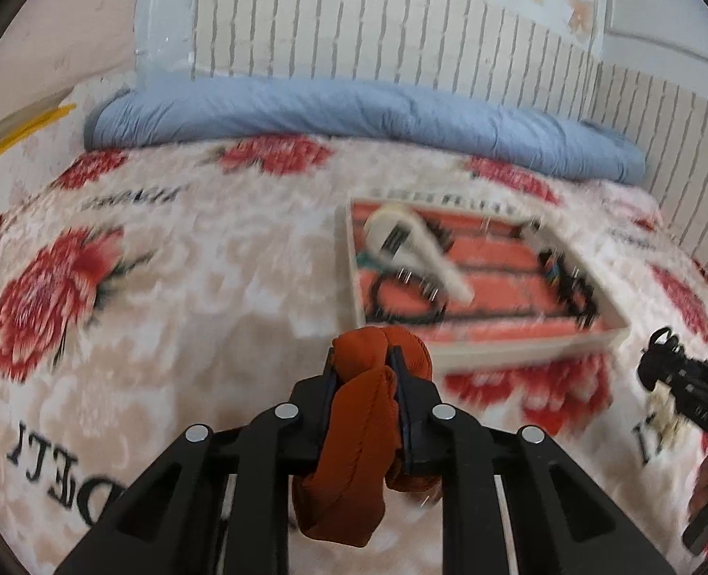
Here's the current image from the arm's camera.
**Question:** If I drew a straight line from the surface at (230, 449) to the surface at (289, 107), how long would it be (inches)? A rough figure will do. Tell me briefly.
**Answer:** About 30 inches, straight-line.

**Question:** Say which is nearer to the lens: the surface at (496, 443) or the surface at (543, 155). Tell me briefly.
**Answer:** Going with the surface at (496, 443).

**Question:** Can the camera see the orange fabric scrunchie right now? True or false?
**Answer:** True

